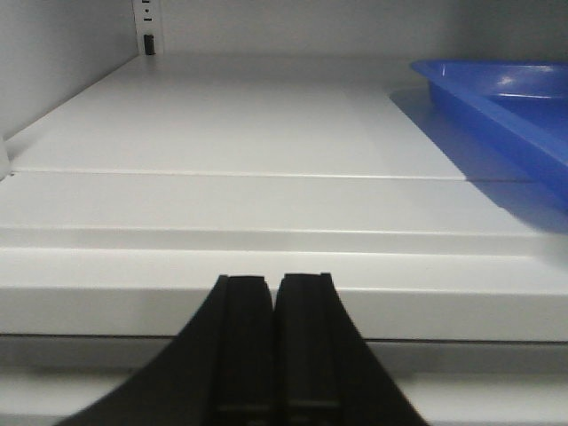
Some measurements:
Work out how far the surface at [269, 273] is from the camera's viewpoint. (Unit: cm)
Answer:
About 16.7 cm.
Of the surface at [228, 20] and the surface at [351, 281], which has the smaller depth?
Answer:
The surface at [351, 281].
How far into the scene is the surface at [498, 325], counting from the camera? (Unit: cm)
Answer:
About 16.6 cm.
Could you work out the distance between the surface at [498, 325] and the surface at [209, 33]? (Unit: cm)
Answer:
About 47.8 cm.
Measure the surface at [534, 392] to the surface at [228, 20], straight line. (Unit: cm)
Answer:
About 48.6 cm.
